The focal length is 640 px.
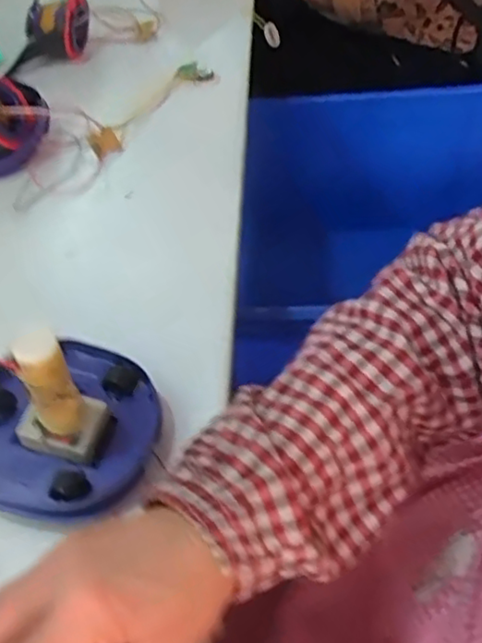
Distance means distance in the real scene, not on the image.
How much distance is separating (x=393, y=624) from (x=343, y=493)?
0.665 ft

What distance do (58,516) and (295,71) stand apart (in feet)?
2.149

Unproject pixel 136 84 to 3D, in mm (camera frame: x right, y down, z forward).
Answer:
(-115, -258, 696)

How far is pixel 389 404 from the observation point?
1.063 feet

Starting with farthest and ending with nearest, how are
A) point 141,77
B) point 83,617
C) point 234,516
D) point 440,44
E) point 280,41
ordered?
point 440,44 > point 280,41 > point 141,77 > point 234,516 > point 83,617

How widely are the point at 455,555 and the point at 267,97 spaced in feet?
1.887

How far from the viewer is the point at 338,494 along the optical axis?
0.323 metres

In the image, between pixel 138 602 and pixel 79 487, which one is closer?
pixel 138 602

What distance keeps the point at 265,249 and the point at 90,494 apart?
0.623m

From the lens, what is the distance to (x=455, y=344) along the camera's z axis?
0.346m

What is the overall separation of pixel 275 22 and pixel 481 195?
0.405m

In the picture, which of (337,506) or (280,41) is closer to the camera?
(337,506)

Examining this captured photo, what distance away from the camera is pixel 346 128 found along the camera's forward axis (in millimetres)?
887

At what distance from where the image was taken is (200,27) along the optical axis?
2.420 ft

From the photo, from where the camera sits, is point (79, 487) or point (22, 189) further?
point (22, 189)

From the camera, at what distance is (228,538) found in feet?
0.891

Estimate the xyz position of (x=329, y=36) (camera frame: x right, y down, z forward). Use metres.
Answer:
(0.109, -0.357, 0.820)

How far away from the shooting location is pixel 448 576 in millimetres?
429

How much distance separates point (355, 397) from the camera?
0.322m

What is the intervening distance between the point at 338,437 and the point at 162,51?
55.0cm

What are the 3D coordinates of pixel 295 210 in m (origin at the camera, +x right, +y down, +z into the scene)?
(0.075, -0.156, 0.908)

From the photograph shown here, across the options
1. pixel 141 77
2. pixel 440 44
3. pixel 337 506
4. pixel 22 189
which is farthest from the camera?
pixel 440 44

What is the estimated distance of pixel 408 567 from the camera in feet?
1.603
